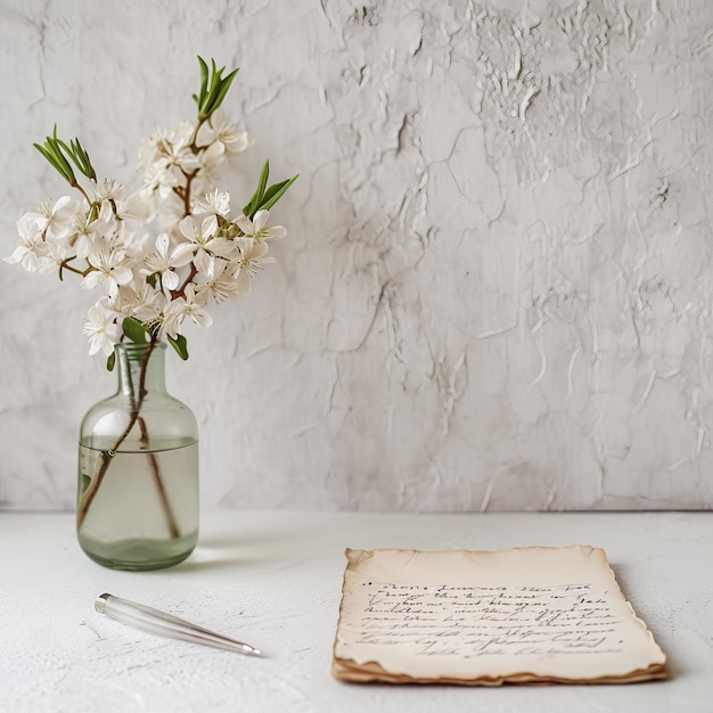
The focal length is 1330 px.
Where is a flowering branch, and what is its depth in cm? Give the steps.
Position in the image: (175, 252)
Edge pixels: (80, 525), (213, 60)
Size in pixels = √((213 - 80)² + (525 - 60)²) = 484 px
Real size ≈ 33.8 cm
Depth = focal length · real size / size in pixels = 1330 · 33.8 / 484 = 92.9 cm
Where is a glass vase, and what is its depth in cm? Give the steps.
Position in the image: (138, 469)
Edge pixels: (136, 567), (142, 344)
Size in pixels = √((142 - 136)² + (567 - 344)²) = 223 px
Real size ≈ 15.8 cm
Depth = focal length · real size / size in pixels = 1330 · 15.8 / 223 = 94.2 cm
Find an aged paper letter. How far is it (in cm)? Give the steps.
Position in the image: (490, 619)
Edge pixels: (339, 612), (645, 625)
Size in pixels = √((645 - 339)² + (625 - 612)²) = 306 px
Real size ≈ 19.2 cm
Depth = focal length · real size / size in pixels = 1330 · 19.2 / 306 = 83.5 cm
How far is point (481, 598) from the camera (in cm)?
86.9
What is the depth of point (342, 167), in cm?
102.5
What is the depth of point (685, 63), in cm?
101.1
